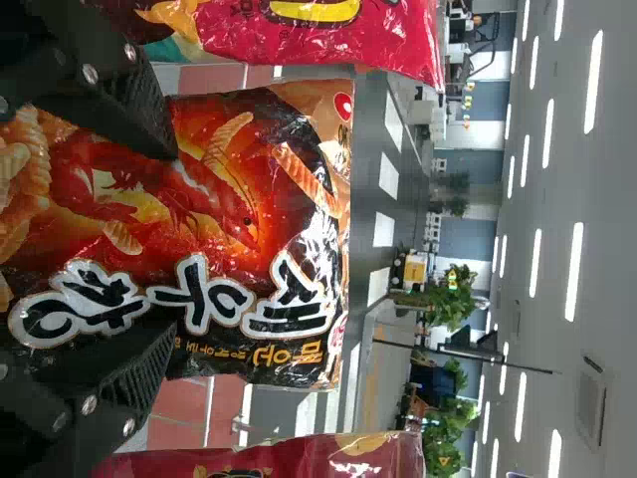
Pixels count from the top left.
Relative to the camera, the spot at pixel x=291, y=462 sits at a depth of 17 cm.
Compared with the spot at pixel x=101, y=385, the spot at pixel x=114, y=314 is farther from the lens by 4 cm.
Seen from the camera, of the spot at pixel x=284, y=277 and the spot at pixel x=88, y=413 the further one is the spot at pixel x=284, y=277.
The scene depth at the spot at pixel x=254, y=291 is 15 cm.
The distance between the lens and the spot at pixel x=285, y=175 is 15 cm.
